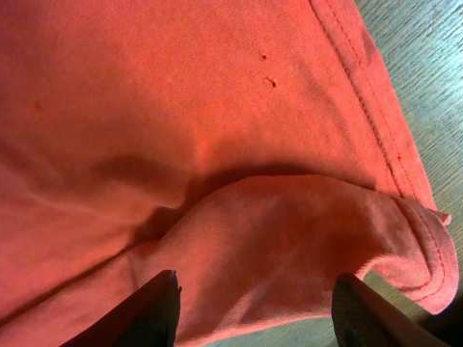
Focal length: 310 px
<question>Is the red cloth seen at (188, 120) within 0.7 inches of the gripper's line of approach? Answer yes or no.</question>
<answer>no</answer>
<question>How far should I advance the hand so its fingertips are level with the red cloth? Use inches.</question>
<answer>2.8 inches</answer>
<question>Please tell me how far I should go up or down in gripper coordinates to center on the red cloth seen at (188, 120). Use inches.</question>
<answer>1.3 inches up</answer>
